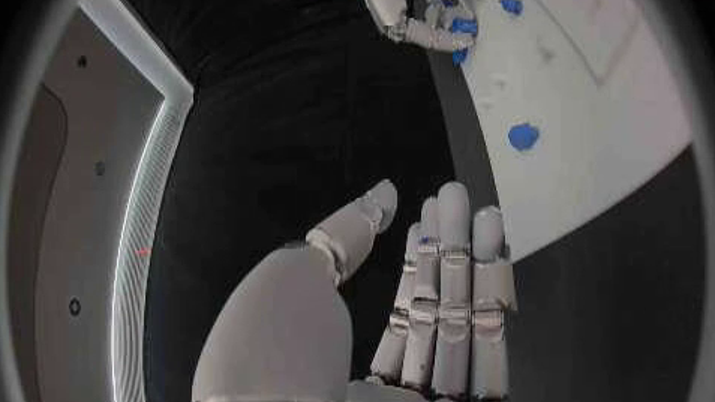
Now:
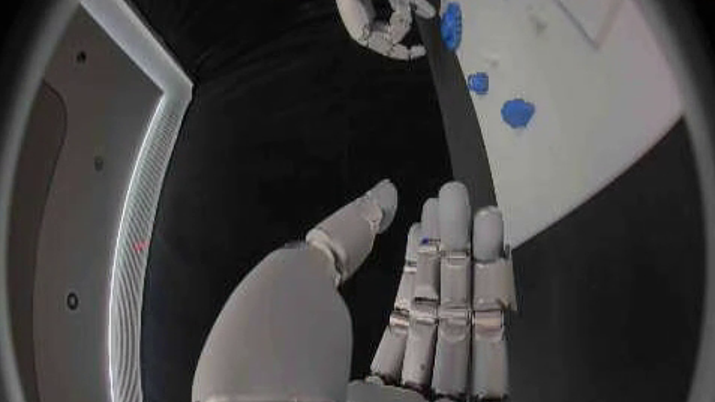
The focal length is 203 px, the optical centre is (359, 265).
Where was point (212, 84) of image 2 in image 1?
[212, 90]
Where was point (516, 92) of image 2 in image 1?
[522, 115]
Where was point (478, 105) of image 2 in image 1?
[483, 122]
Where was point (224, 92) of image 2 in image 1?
[224, 97]
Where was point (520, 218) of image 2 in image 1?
[522, 235]
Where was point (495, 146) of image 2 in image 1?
[499, 163]
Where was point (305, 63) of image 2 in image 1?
[306, 69]
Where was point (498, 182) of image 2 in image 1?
[502, 198]
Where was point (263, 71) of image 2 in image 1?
[263, 76]
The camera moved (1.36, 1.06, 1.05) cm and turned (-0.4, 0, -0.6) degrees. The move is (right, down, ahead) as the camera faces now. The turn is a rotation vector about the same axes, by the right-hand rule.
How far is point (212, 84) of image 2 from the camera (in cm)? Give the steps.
Same point in image 1: (212, 90)
Lens distortion: too large to triangulate
Depth by eye ≈ 112.4 cm
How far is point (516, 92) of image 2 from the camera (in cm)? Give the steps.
Same point in image 1: (522, 115)
Lens distortion: too large to triangulate
Depth by eye ≈ 11.9 cm
